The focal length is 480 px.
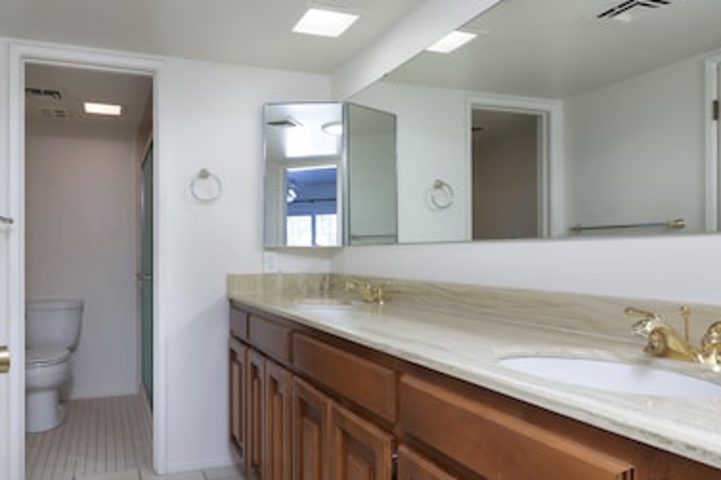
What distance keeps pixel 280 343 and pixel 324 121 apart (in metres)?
1.34

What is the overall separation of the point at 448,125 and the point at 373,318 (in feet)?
2.69

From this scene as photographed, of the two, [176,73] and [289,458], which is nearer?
[289,458]

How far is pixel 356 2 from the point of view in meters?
1.96

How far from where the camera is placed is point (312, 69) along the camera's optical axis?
2.65 meters

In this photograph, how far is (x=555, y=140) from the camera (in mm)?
1575

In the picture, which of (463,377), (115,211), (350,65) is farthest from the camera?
(115,211)

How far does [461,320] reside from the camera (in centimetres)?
163

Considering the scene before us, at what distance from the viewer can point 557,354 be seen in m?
1.16

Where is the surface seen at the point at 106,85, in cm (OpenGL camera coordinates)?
(-150, 90, -266)

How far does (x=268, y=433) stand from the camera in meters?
1.76

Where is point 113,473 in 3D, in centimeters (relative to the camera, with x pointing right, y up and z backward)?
(-123, -116, -216)

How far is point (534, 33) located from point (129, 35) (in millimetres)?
1634

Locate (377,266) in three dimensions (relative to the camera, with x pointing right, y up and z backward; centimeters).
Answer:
(6, -13, -236)

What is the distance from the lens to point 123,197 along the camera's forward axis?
11.6 ft

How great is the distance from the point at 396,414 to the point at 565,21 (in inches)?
47.8

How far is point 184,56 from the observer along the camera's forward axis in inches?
92.3

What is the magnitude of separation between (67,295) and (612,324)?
11.3 feet

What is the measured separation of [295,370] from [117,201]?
8.78 feet

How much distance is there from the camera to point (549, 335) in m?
1.37

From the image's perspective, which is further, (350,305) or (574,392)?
(350,305)

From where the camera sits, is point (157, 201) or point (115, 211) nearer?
point (157, 201)

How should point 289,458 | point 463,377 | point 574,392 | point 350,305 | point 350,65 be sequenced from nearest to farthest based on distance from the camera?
point 574,392
point 463,377
point 289,458
point 350,305
point 350,65
